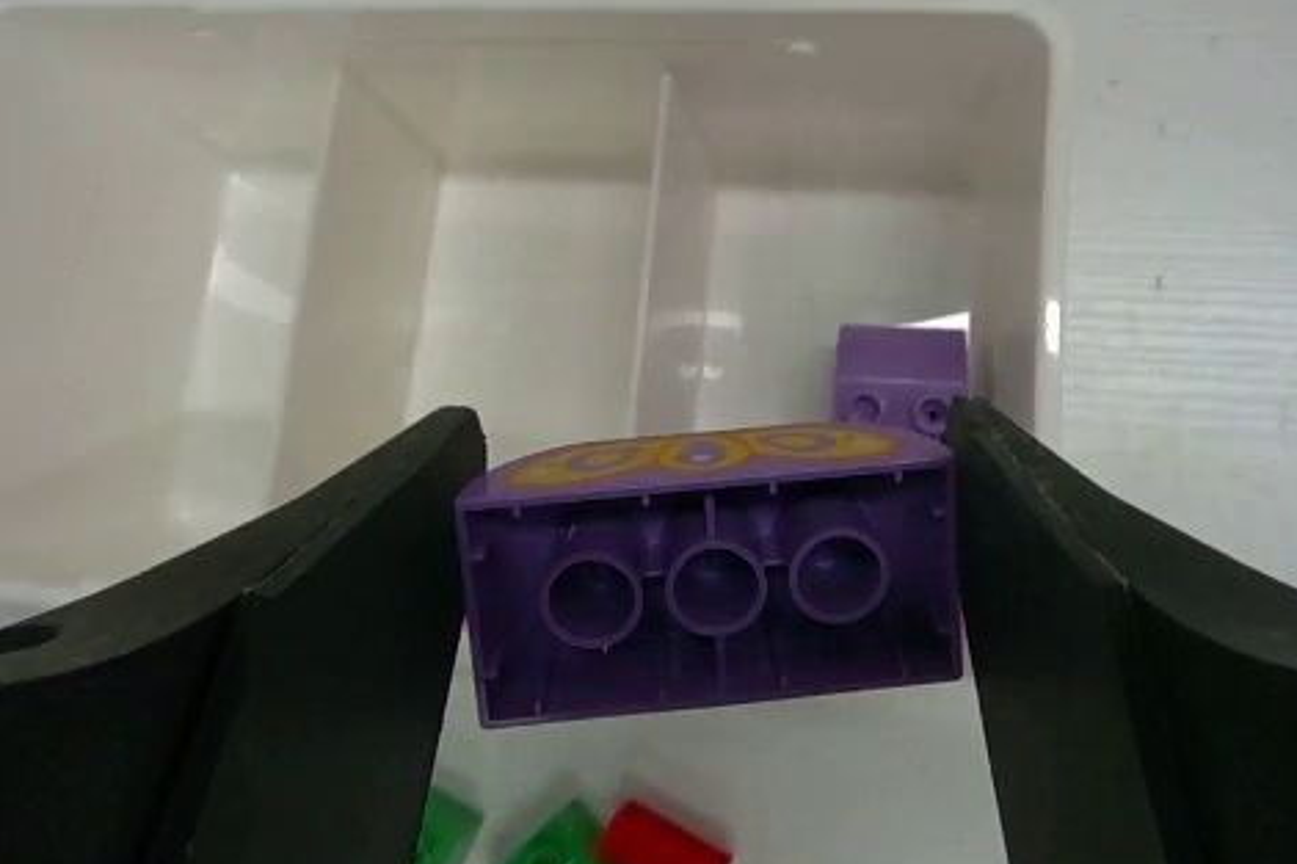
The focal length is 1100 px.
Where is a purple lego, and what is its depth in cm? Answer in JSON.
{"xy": [776, 561], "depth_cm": 12.2}
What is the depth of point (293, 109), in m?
0.308
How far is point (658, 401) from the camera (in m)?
0.266
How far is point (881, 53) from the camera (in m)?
0.243
